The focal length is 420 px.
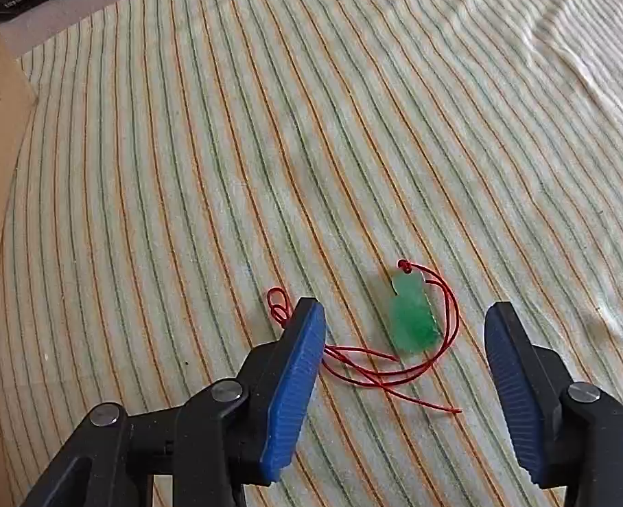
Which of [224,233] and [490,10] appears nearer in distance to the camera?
[224,233]

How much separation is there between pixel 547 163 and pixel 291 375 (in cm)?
15.4

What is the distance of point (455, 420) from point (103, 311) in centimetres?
14.0

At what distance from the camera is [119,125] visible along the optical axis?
0.19 metres

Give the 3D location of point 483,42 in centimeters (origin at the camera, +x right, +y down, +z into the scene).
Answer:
(9.1, -11.6, 19.8)

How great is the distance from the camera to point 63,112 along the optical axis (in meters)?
0.20

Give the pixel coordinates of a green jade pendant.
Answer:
(414, 317)

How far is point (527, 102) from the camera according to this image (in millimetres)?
183

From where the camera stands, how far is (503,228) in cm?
16.1

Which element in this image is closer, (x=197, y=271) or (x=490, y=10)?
(x=197, y=271)

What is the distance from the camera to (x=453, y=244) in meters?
0.16

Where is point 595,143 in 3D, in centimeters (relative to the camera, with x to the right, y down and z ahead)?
(14.1, -5.4, 17.2)

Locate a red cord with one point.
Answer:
[393, 374]

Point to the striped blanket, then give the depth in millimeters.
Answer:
[400, 79], 189 millimeters

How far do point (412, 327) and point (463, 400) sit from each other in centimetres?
3.3

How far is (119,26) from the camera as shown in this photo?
0.22 meters

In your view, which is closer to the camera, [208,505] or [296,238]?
[208,505]

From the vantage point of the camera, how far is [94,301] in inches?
6.23

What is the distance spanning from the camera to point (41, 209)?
175 millimetres

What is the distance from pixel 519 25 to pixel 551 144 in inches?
3.48
